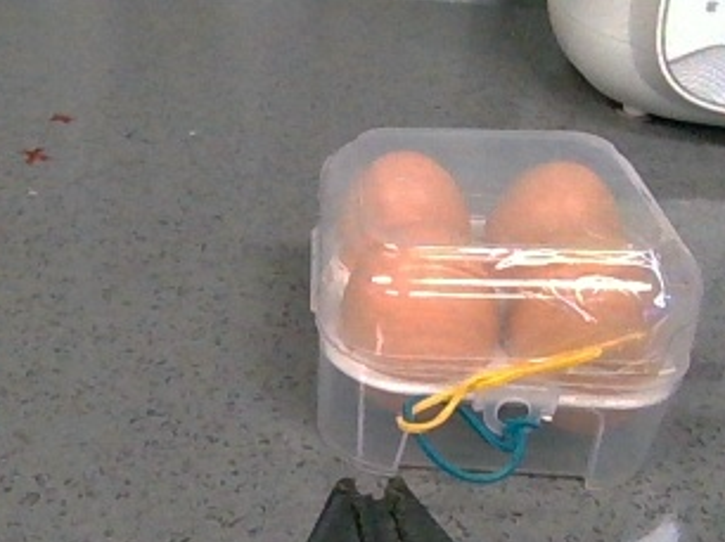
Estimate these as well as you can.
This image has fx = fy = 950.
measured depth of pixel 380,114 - 20.1 in.
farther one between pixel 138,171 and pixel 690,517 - Pixel 138,171.
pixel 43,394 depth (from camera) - 10.7 in.
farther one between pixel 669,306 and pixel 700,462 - Pixel 700,462.
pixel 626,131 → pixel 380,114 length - 5.1 in.
